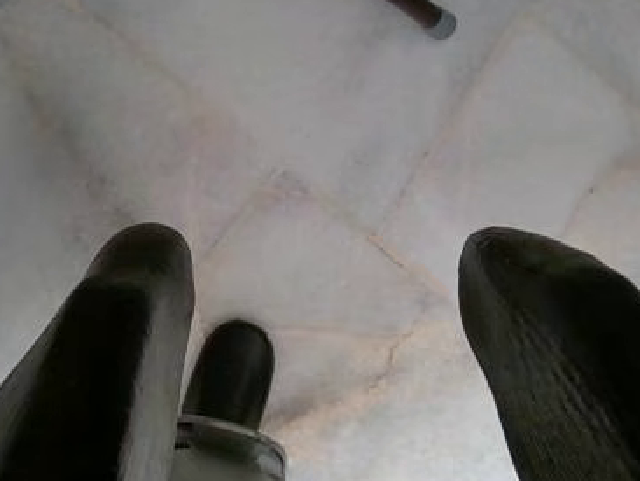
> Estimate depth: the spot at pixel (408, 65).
669 mm or so.
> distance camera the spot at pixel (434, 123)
That's 672 mm.
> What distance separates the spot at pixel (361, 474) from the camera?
Roughly 669 mm.
